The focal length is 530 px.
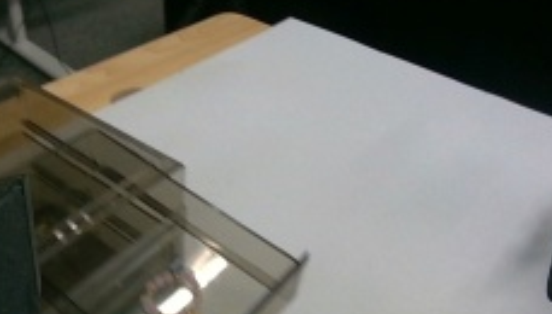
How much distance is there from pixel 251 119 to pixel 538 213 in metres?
0.25

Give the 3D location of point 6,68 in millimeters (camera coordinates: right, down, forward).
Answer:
(-896, -292, 1689)

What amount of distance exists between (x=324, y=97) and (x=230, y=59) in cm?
11.4

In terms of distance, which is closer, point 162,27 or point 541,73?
point 541,73

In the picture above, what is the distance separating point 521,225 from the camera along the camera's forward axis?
1.329ft

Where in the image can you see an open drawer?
(215,274)

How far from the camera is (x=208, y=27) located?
2.158 feet

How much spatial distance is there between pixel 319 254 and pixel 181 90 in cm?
22.6

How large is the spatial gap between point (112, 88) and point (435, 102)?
1.064ft

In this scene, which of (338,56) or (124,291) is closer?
(124,291)

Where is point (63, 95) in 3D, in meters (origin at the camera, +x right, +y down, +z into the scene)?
(-0.207, -0.060, 0.499)

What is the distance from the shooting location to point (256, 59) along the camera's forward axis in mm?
567

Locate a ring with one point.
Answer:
(172,295)

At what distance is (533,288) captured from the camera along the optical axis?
0.36 meters

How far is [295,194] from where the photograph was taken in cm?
40.2

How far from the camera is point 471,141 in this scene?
488 millimetres

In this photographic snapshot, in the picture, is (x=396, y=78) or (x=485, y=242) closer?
(x=485, y=242)

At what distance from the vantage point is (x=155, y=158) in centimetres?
24.9

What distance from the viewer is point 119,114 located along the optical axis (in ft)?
1.49
